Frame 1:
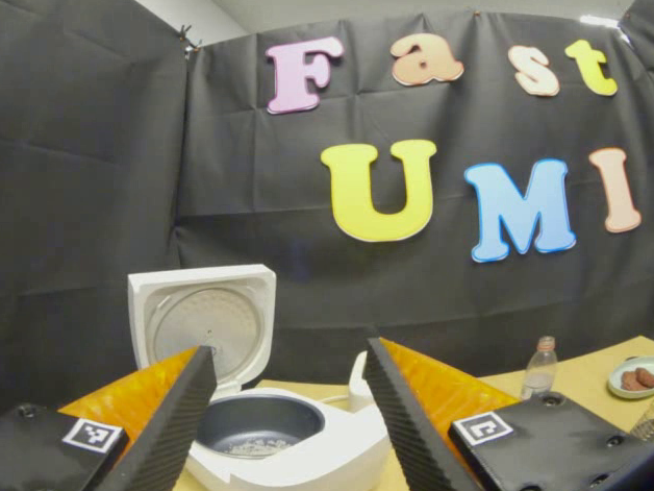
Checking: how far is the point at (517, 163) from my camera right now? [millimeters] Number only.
790
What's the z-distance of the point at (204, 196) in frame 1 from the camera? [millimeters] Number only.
978
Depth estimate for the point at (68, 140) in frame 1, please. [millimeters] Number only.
600
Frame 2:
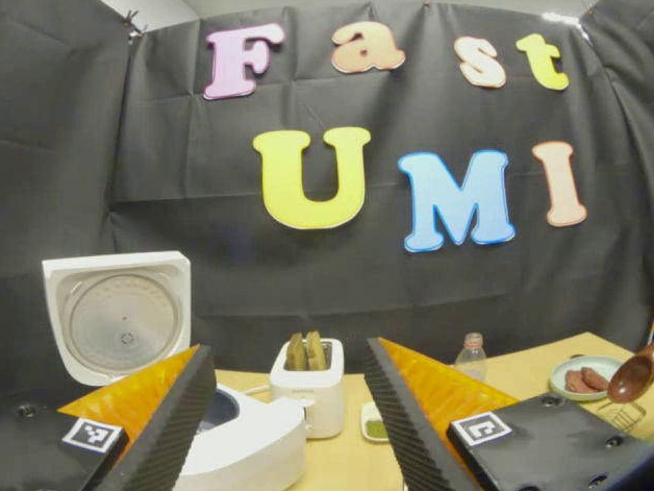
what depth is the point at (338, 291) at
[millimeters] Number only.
862
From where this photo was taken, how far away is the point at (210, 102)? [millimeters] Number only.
860
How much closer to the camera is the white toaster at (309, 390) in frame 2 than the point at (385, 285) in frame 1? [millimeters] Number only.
371
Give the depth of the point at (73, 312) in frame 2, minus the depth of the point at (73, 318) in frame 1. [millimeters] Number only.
-263
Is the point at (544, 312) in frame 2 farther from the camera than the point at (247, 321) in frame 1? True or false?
True.
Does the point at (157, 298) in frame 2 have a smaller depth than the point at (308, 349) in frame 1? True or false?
True.
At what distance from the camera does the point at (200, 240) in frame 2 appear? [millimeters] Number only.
868
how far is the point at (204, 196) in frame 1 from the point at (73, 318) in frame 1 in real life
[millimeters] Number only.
578
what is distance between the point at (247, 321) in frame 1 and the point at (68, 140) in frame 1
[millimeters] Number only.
673
